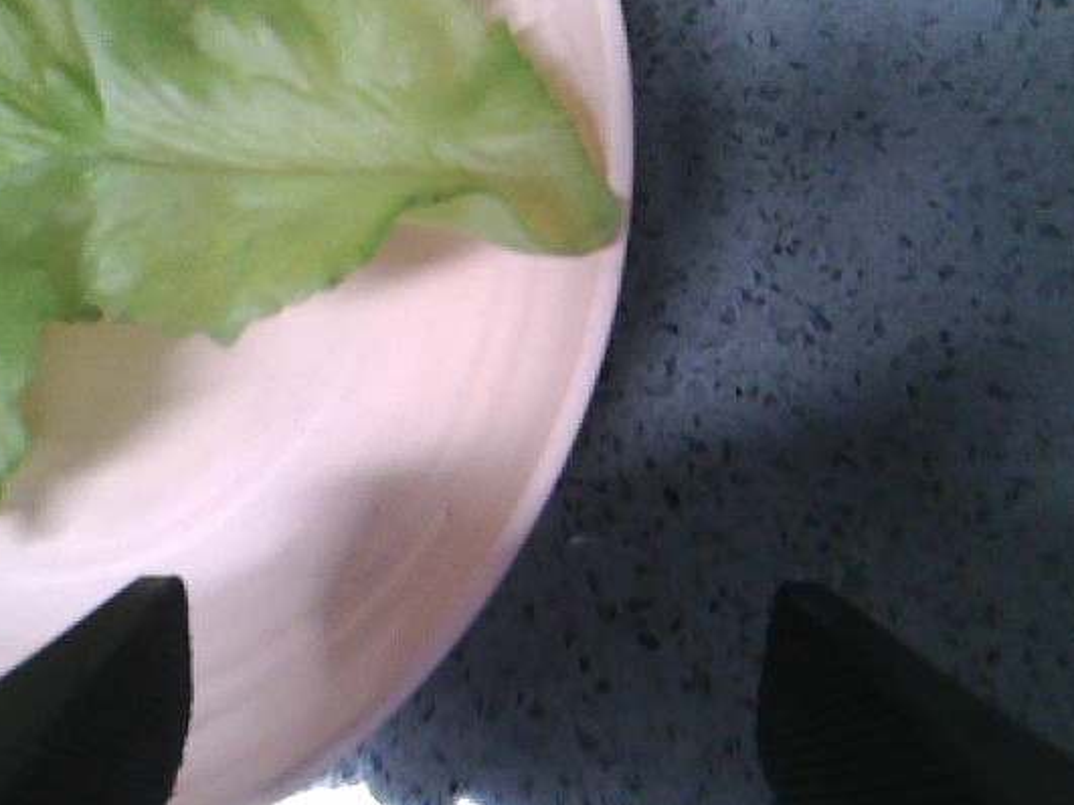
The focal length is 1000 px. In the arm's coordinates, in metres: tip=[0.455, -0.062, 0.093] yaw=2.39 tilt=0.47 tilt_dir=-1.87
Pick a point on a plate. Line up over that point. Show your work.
Plate: pixel (338, 474)
Going straight down, the gripper lands at: (530, 608)
Gap right in the image ≈ -0.030 m
Gap up in the image ≈ 0.020 m
Image right, in the arm's axes = (cos(yaw), sin(yaw)) = (cos(2.39), sin(2.39)) = (-0.731, 0.683)
Image up, in the arm's axes = (-sin(yaw), cos(yaw)) = (-0.683, -0.731)
Move = gap right × image right + gap up × image up = -0.030 × (-0.731, 0.683) + 0.020 × (-0.683, -0.731) = (0.008, -0.035) m
New position = tip + move = (0.455, -0.062) + (0.008, -0.035) = (0.463, -0.097) m
Distance to move = √(0.008² + (-0.035)²) = 0.036 m
Lined up before moving (within 0.02 m)? 0.036 ≥ 0.02, so no
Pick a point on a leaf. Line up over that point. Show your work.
Leaf: pixel (77, 136)
Going straight down, the gripper lands at: (530, 608)
Gap right in the image ≈ -0.071 m
Gap up in the image ≈ 0.073 m
Image right, in the arm's axes = (cos(yaw), sin(yaw)) = (cos(2.39), sin(2.39)) = (-0.731, 0.683)
Image up, in the arm's axes = (-sin(yaw), cos(yaw)) = (-0.683, -0.731)
Move = gap right × image right + gap up × image up = -0.071 × (-0.731, 0.683) + 0.073 × (-0.683, -0.731) = (0.002, -0.102) m
New position = tip + move = (0.455, -0.062) + (0.002, -0.102) = (0.457, -0.164) m
Distance to move = √(0.002² + (-0.102)²) = 0.102 m
Lined up before moving (within 0.02 m)? 0.102 ≥ 0.02, so no
